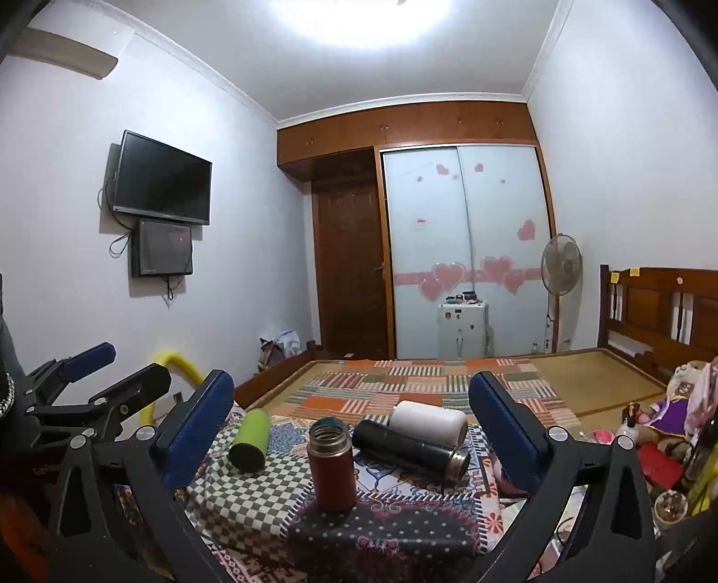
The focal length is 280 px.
Which is further into the scene, the spot at <379, 304> or the spot at <230, 500>?
the spot at <379, 304>
Pick the farther one: the spot at <190, 246> or the spot at <503, 107>.
the spot at <503, 107>
Estimate how far from the lens the spot at <125, 415> is. A rough figure will do.
~0.1 m
How far from the camera would you say the spot at <491, 350> is? A rough figure will do.
~2.2 m
What's the z-distance of the spot at <253, 369> from the camera? A rough figure will do.
~2.1 m
Estimate the real-world distance between the spot at <379, 304> and the spot at <503, 107>. A rough figure will do.
~2.5 m
